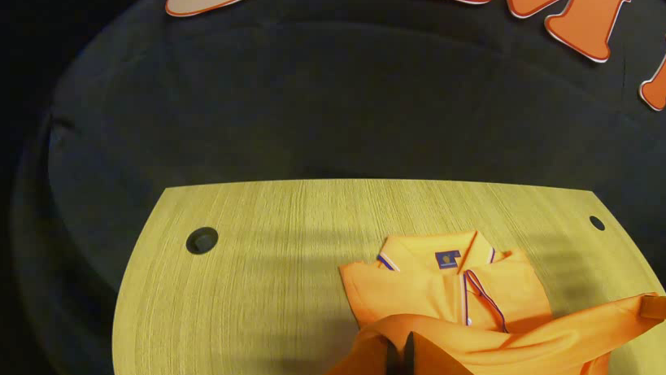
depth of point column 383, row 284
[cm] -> 30.2 centimetres
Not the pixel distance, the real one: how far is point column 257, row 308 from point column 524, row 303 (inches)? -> 14.4 inches
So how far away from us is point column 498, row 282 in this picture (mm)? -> 286 millimetres
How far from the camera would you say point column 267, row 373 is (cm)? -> 21.4 centimetres
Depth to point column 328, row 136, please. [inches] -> 17.4 inches
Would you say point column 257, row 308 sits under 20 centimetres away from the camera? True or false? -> false
